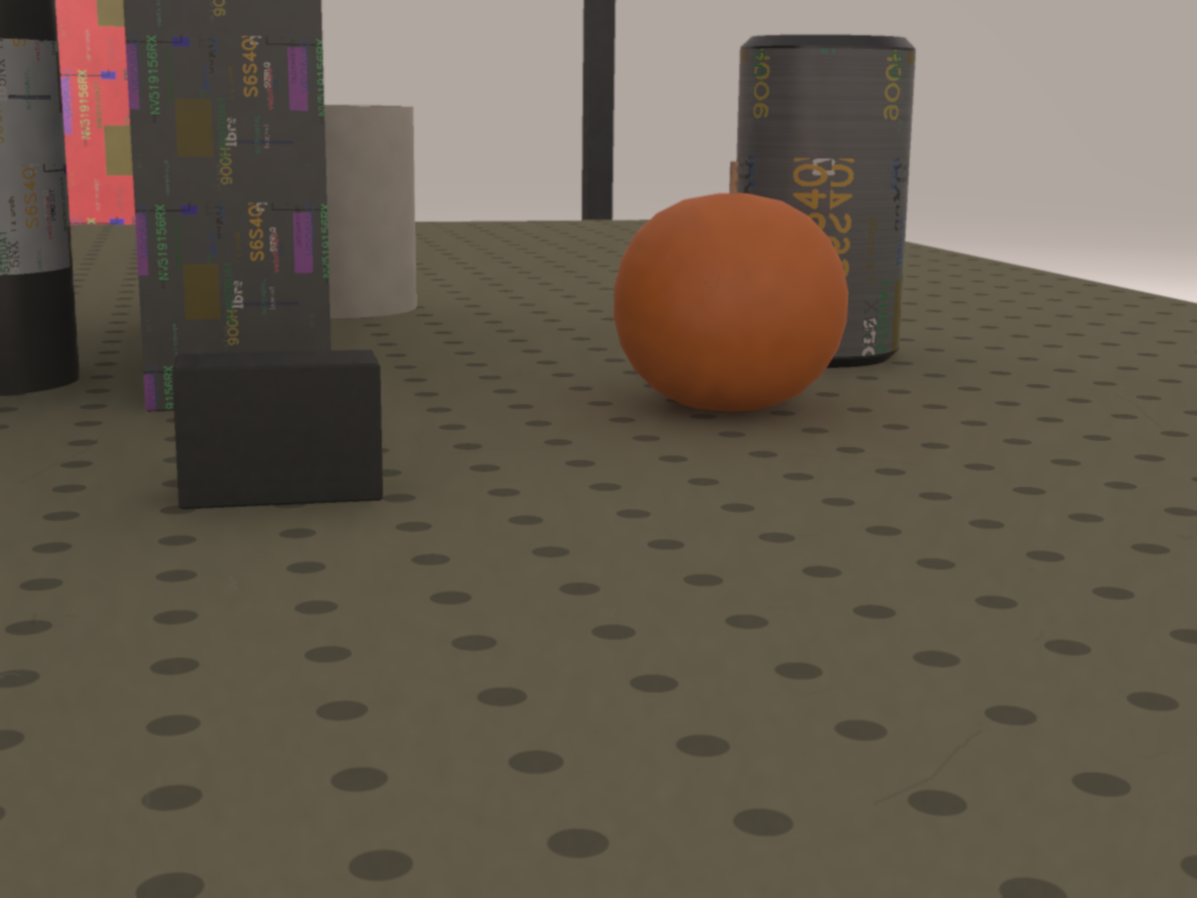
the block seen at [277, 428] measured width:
2 inches
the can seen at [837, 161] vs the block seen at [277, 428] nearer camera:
the block
